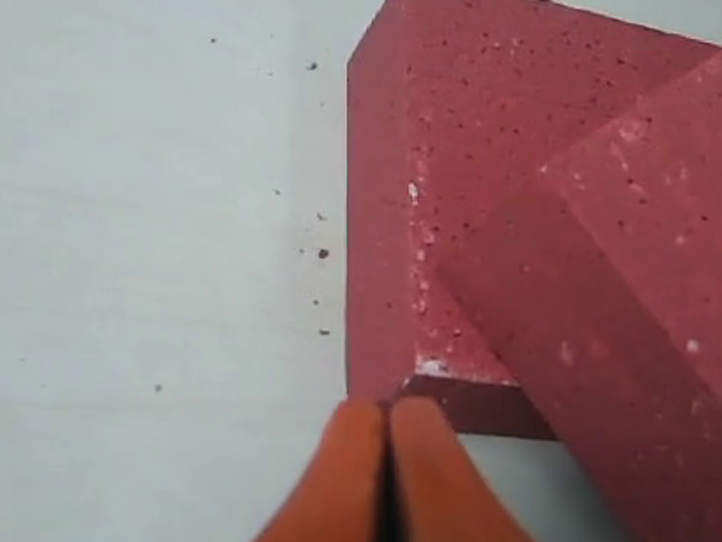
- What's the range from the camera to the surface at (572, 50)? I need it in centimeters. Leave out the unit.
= 25.0
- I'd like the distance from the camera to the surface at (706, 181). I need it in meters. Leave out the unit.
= 0.181
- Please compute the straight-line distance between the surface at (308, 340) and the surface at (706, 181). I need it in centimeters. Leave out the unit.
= 11.3
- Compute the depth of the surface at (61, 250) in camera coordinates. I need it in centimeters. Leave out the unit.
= 22.6
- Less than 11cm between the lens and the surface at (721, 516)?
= no
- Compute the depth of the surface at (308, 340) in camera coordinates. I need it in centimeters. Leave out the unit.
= 24.2
